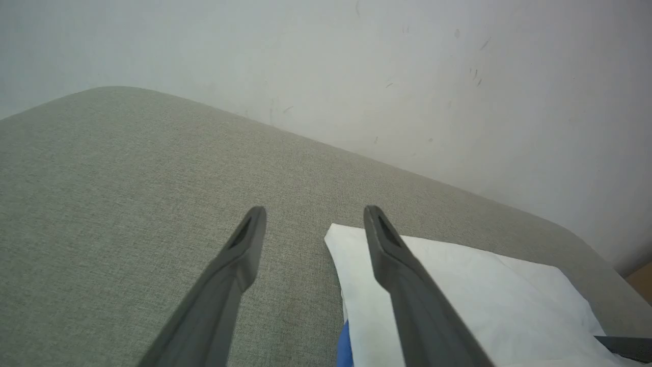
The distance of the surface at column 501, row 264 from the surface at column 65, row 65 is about 94 cm.
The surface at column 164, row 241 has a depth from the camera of 21 cm.
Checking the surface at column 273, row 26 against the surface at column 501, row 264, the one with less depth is the surface at column 501, row 264.
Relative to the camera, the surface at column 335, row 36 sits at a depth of 51 cm.
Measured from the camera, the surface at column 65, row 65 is 57 cm away.
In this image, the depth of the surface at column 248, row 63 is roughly 55 cm.
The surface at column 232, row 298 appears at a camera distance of 7 cm.
